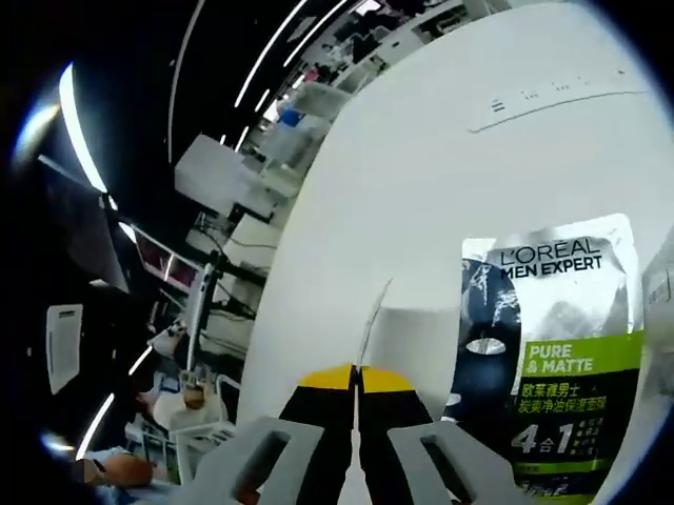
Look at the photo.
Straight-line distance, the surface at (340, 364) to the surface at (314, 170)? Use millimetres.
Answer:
roughly 495 millimetres
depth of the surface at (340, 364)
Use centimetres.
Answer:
It's 19.1 centimetres away.
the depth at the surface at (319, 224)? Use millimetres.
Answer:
Looks like 356 millimetres.
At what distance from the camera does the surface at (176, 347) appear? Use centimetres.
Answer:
Its depth is about 37.4 centimetres.
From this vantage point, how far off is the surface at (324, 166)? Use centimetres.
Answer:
Roughly 48.6 centimetres.
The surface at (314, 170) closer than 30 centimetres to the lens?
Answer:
no
